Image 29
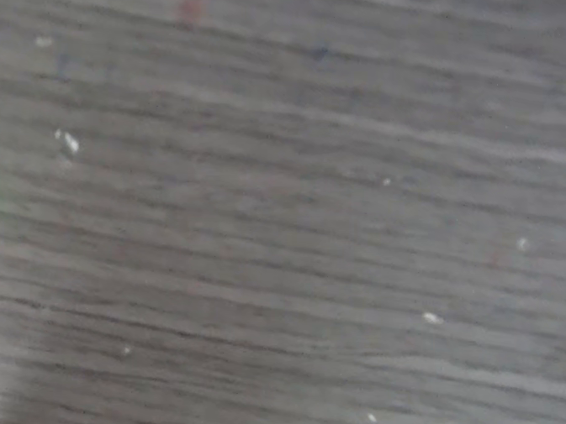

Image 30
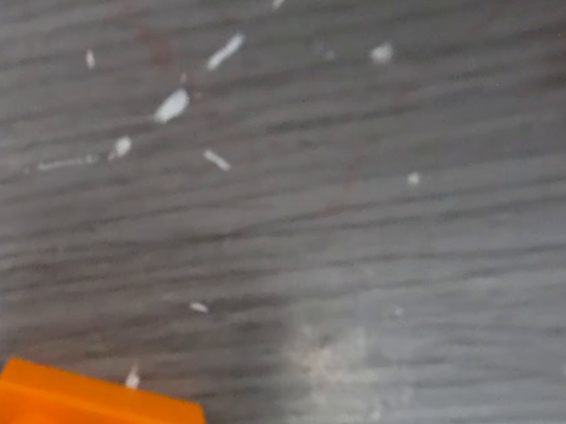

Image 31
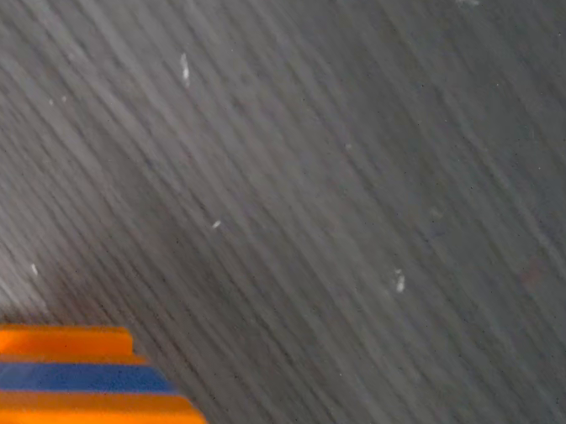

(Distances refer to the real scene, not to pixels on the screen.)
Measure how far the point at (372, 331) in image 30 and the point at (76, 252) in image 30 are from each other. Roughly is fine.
Approx. 0.04 meters.
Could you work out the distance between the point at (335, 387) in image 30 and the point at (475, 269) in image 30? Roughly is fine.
Approx. 0.02 meters.
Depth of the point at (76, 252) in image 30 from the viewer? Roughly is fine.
Approx. 0.08 meters.
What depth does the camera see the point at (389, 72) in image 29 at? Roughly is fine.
Approx. 0.10 meters.
